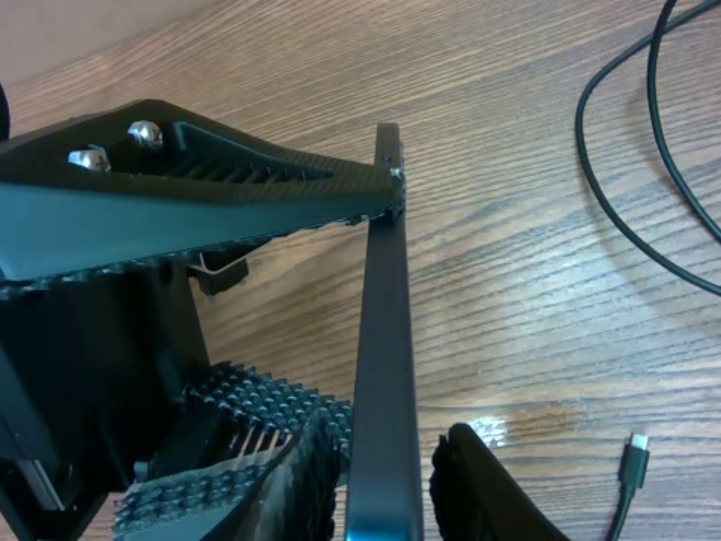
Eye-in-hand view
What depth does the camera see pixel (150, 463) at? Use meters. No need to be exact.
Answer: 0.15
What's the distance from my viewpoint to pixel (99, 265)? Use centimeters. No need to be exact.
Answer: 10
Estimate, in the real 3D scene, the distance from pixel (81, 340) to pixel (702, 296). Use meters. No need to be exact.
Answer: 0.29
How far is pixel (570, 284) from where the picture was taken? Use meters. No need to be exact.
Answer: 0.29
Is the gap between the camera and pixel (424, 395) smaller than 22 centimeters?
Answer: no
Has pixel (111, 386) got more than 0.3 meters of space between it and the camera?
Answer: no
